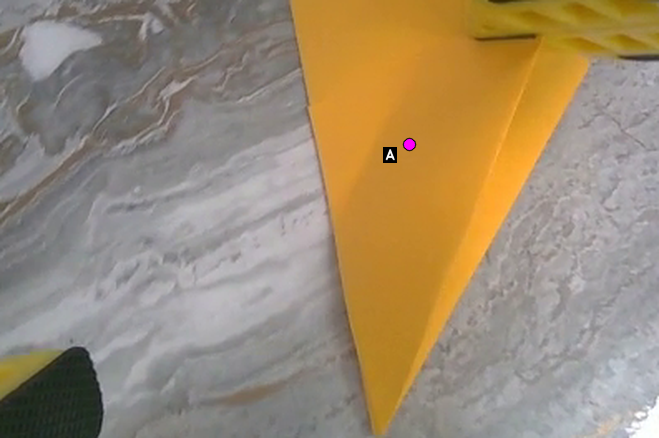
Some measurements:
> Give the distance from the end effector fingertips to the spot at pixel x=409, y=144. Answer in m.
Approx. 0.089 m.
